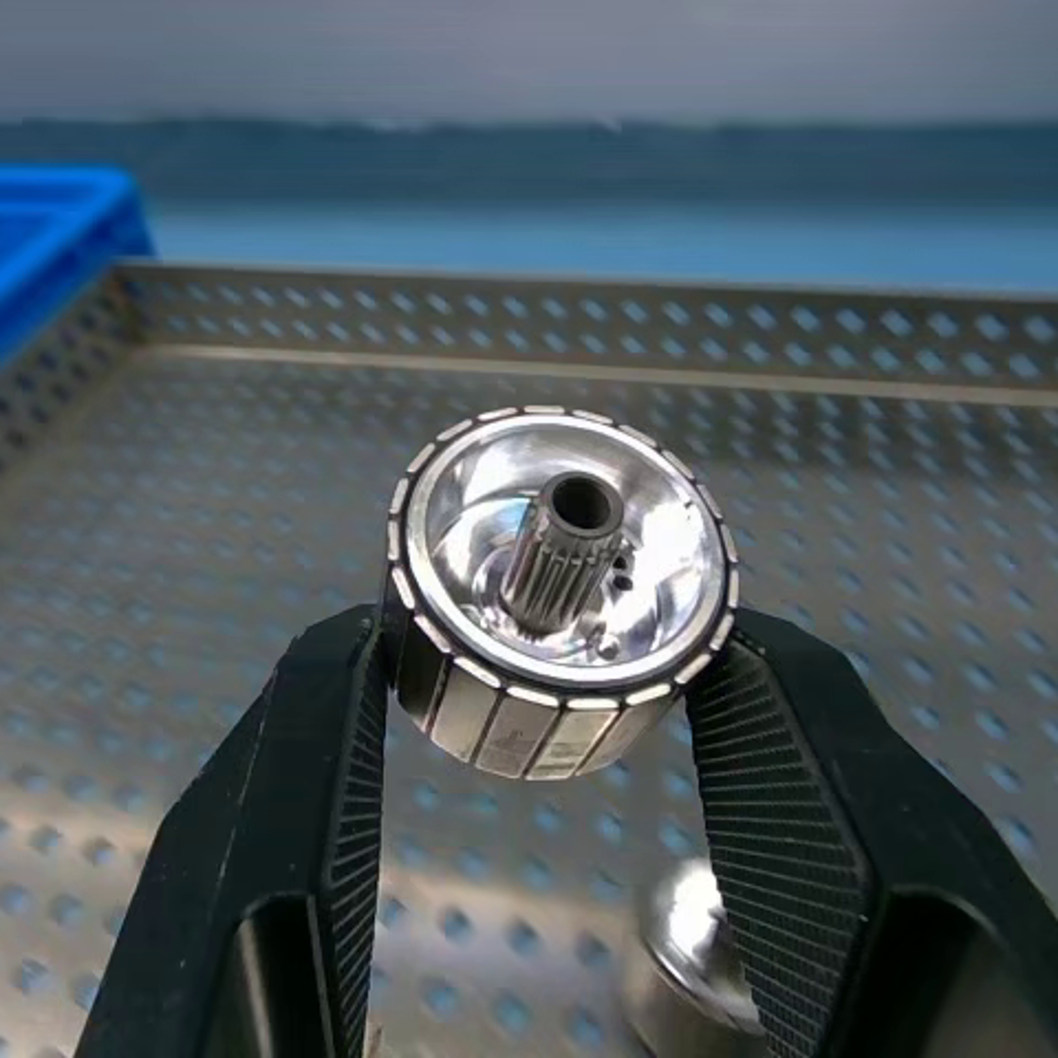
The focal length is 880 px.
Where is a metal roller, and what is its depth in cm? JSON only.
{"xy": [560, 594], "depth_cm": 8.6}
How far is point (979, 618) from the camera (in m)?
0.25
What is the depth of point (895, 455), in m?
0.31
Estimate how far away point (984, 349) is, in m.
0.32
